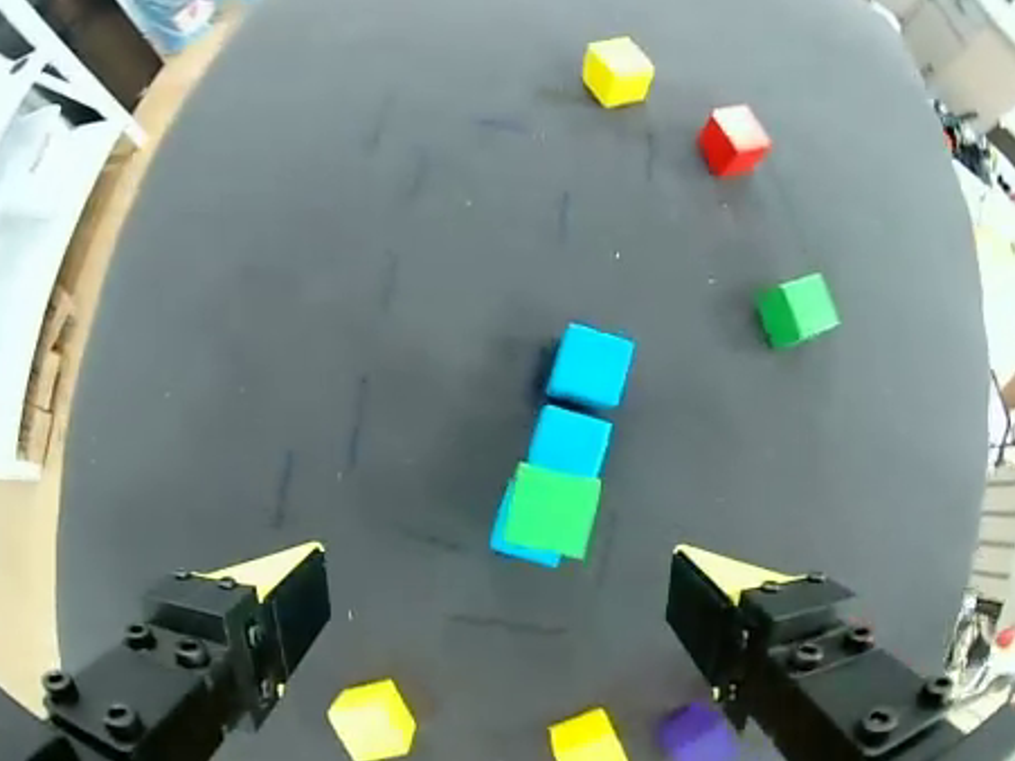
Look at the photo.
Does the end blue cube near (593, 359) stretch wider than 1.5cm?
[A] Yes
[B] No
[A]
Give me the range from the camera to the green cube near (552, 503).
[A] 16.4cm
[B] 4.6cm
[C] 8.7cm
[A]
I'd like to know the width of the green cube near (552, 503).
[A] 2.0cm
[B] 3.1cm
[B]
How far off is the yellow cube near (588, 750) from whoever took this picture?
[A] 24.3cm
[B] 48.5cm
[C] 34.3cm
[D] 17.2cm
[D]
